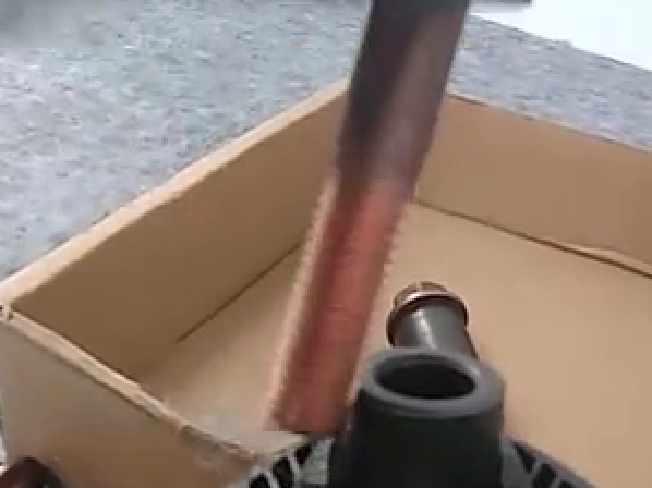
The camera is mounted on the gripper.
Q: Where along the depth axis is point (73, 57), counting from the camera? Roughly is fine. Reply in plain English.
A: Point (73, 57) is at a depth of 40 centimeters.
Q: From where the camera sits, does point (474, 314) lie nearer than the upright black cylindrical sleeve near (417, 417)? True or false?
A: false
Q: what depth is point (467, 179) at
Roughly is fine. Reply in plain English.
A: From where the picture was taken, point (467, 179) is about 30 centimeters away.
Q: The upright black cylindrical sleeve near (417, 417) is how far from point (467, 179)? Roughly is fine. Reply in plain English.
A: Between point (467, 179) and the upright black cylindrical sleeve near (417, 417), the distance is 19 centimeters.
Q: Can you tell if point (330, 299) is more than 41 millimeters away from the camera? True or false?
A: true
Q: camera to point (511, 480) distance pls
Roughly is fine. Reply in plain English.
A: The camera sees point (511, 480) at a depth of 12 centimeters.
